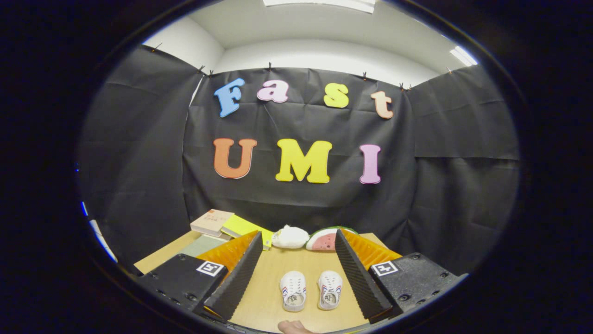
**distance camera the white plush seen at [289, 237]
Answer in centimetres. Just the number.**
64.6

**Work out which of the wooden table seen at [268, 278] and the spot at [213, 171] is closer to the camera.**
wooden table seen at [268, 278]

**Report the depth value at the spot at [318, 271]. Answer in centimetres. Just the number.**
45.6

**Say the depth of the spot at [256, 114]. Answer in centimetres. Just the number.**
89.8

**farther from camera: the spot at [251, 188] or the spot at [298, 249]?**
spot at [251, 188]

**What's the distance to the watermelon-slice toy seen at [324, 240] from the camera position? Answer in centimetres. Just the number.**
63.6

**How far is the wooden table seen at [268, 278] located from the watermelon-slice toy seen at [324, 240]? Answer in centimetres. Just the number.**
34.3

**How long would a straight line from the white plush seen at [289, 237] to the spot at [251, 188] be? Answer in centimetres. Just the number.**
43.6

